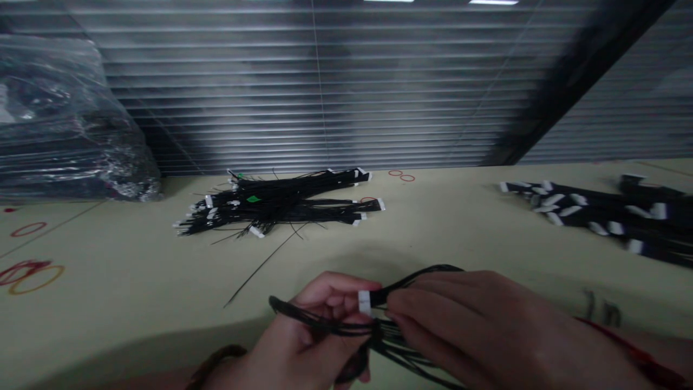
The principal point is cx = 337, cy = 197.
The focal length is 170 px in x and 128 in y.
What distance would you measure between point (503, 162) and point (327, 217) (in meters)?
0.552

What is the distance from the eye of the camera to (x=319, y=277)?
0.138m

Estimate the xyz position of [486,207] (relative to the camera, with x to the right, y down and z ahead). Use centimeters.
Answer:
(29.4, 2.7, 33.9)

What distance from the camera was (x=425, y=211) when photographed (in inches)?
12.85

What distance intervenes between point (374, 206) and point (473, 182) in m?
0.292

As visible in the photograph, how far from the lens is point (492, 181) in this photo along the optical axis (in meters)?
0.426

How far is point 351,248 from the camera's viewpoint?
25.4 centimetres

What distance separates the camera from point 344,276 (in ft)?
0.448

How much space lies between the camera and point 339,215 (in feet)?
1.027

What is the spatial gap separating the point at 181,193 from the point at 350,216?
0.382 meters

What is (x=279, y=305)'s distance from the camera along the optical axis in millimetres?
126

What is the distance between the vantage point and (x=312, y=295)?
0.418 ft

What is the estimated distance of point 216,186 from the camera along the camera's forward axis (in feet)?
1.412

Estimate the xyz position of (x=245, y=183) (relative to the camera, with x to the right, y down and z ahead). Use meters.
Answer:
(-0.223, -0.043, 0.417)

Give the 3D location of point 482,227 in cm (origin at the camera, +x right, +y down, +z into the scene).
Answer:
(24.2, 6.8, 28.8)

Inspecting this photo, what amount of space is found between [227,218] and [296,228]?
0.400 feet
